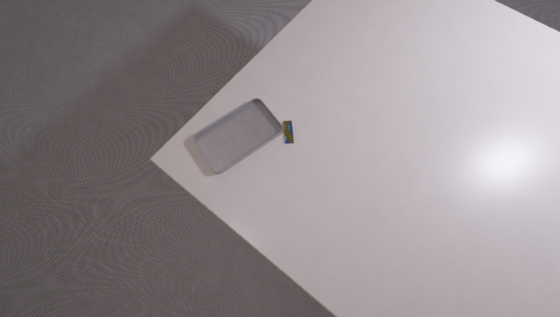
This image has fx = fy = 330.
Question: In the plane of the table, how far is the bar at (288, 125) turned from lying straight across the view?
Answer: 85 deg

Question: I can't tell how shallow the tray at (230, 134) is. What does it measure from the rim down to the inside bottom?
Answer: 13 millimetres

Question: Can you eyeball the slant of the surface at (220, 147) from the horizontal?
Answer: 0 deg

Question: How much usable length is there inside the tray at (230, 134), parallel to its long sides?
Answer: 225 millimetres

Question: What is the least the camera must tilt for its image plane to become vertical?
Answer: 68 deg

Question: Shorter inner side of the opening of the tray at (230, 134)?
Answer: 132 millimetres

